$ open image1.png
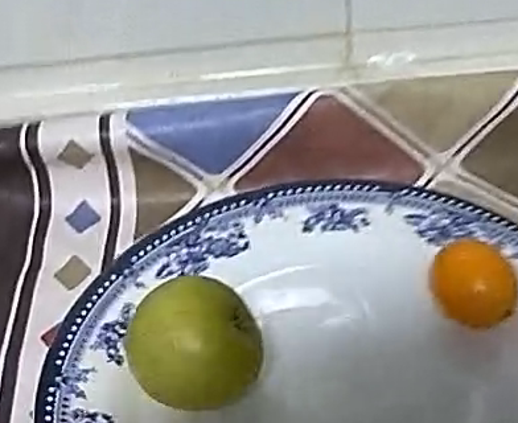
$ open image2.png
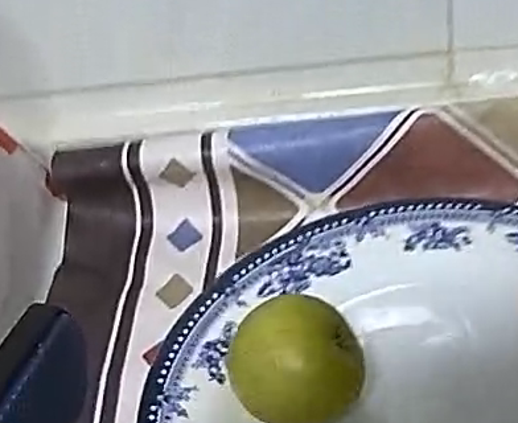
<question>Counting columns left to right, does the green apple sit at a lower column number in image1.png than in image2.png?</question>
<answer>Yes.</answer>
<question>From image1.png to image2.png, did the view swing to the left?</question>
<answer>Yes.</answer>
